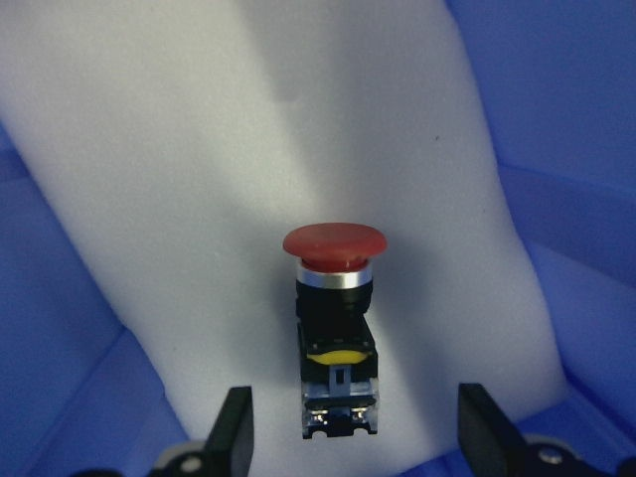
In tool terms, how much left/right and up/down until the tool tip points at the red button (centimetres)?
Answer:
0.6 centimetres left; 3.5 centimetres up
Tell me how much farther the gripper must advance to line up with the red button. I need it in centimetres.
Answer:
around 1.2 centimetres
